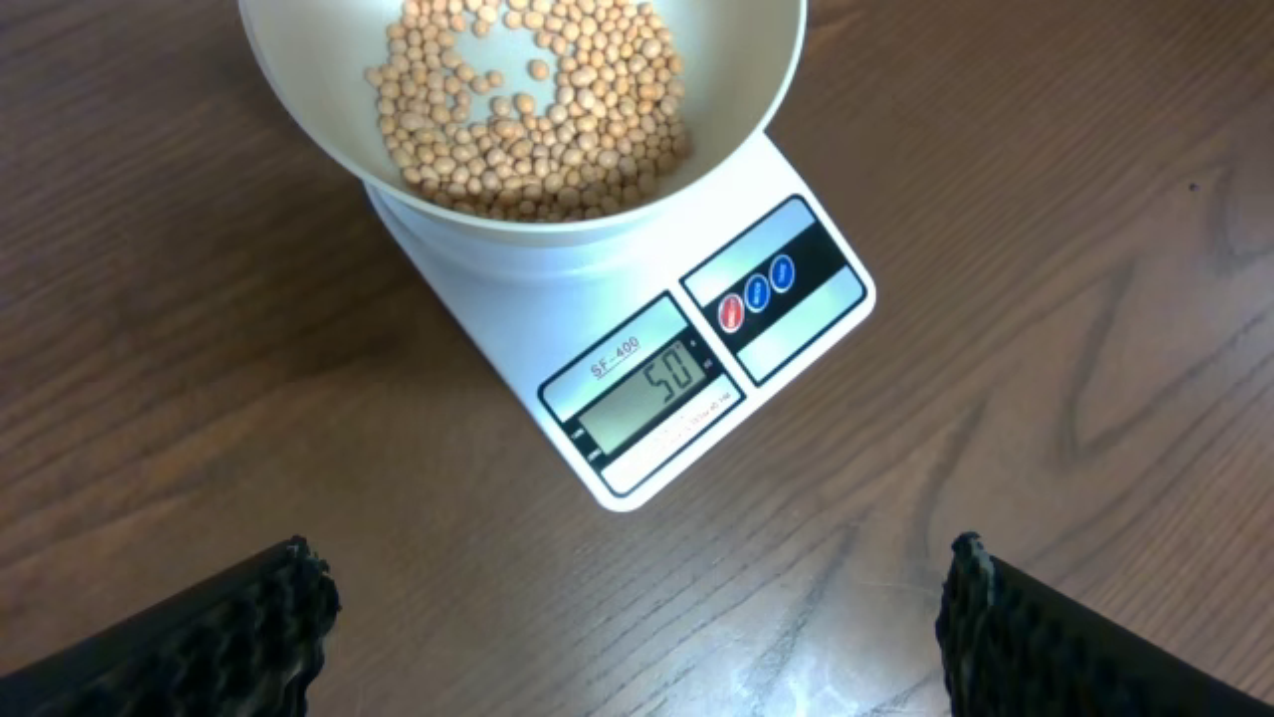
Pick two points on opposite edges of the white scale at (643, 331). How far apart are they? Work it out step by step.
True size ~ 15.2 cm
Edges: (488, 360), (772, 141)
Apparent size = sqrt((772 - 488)**2 + (360 - 141)**2) = 359 px
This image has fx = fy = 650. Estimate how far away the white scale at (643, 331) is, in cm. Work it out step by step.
Depth = focal length * true size / apparent size = 650 * 15.2 / 359 = 27.5 cm
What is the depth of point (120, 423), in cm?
24.7
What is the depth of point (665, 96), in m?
0.254
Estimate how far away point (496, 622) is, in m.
0.253
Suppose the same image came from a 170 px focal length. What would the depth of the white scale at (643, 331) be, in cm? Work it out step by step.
Depth = focal length * true size / apparent size = 170 * 15.2 / 359 = 7.2 cm
